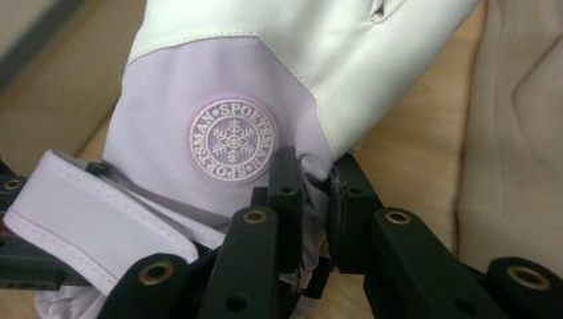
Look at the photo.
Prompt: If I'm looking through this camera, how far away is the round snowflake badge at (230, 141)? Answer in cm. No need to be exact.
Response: 9 centimeters

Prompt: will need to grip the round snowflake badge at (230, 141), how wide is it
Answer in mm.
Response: 28 millimeters

